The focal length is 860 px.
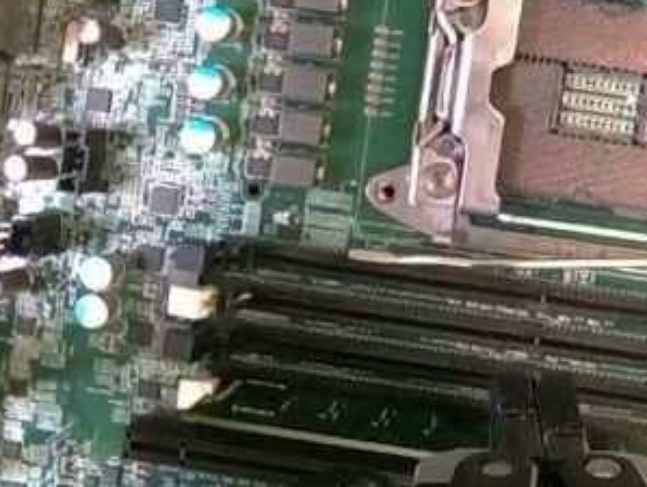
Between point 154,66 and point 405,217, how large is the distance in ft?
0.233

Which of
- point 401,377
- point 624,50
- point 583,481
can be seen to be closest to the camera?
point 583,481

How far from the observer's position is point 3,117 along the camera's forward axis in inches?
8.75

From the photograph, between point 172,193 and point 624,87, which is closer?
point 624,87

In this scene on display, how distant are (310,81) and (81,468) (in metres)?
0.113

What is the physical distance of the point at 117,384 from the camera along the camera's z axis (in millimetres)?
226

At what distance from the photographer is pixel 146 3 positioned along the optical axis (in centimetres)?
21.1

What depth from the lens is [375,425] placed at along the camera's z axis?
7.69 inches

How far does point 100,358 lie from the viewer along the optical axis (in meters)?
0.226

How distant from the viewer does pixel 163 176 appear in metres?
0.216

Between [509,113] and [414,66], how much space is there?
0.084 feet

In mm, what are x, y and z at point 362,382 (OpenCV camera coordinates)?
(10, 33, 210)

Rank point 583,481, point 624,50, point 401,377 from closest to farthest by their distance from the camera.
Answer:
point 583,481 < point 624,50 < point 401,377

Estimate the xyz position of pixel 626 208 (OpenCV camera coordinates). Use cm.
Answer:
(7.0, -0.8, 19.1)

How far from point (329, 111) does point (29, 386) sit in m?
0.102

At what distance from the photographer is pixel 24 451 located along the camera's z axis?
23.3cm

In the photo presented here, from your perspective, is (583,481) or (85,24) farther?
(85,24)

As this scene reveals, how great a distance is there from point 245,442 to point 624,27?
0.434 feet

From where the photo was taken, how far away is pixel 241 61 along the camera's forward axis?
20.8 centimetres

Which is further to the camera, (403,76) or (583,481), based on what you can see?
(403,76)

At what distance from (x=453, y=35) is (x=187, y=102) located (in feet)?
0.219

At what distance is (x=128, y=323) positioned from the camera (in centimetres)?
22.2

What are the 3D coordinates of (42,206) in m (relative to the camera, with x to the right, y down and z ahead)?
(-0.068, -0.010, 0.223)
